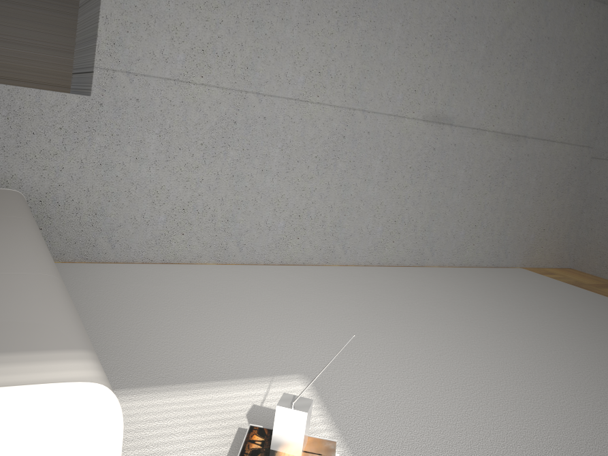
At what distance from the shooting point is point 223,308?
3.21 meters

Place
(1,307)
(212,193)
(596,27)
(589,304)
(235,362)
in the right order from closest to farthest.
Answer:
(1,307) < (235,362) < (212,193) < (589,304) < (596,27)

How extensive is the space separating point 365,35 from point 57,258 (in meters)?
2.61

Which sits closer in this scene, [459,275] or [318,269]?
[318,269]

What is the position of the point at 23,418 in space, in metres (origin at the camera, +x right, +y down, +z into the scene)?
(-0.45, 0.31, 0.99)

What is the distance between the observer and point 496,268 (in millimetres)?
5418

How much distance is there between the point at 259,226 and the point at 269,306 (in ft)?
3.24

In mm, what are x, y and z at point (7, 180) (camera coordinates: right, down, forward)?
(-1691, -273, 3384)

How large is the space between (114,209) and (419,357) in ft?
6.66

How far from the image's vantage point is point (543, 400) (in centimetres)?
263

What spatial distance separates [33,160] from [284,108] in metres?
1.65

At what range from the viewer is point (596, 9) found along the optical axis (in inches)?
214

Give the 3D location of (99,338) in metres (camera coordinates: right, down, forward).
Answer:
(-0.87, 0.47, 2.58)

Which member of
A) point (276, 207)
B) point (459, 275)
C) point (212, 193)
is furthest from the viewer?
point (459, 275)

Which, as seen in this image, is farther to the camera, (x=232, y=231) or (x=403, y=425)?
(x=232, y=231)

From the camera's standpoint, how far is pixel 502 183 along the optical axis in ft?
17.4

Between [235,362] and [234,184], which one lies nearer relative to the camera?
[235,362]

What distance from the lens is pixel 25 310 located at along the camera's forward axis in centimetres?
133

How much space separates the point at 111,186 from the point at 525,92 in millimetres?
3605

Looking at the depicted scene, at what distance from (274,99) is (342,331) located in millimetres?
1750

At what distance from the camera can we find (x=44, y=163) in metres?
3.46

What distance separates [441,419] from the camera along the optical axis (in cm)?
231

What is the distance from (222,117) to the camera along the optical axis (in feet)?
12.9
